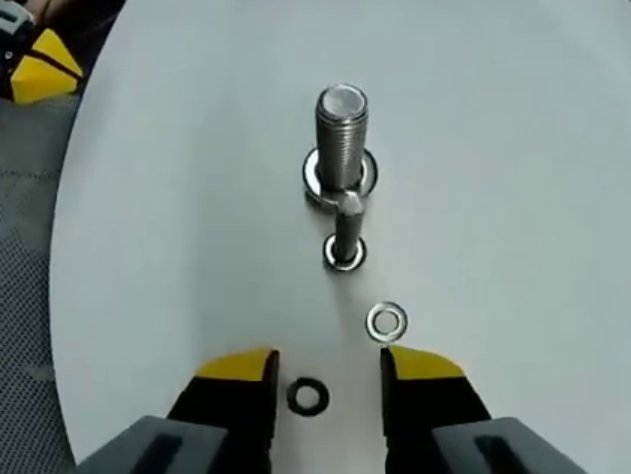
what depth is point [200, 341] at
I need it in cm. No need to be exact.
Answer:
14 centimeters from the camera.
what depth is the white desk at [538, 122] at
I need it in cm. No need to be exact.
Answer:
18 centimeters from the camera.
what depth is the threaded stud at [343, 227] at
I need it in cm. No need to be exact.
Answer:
11 centimeters from the camera.
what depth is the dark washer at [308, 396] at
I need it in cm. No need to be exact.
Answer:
14 centimeters from the camera.
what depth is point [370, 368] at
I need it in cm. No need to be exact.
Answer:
14 centimeters from the camera.
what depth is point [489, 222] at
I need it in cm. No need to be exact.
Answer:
16 centimeters from the camera.
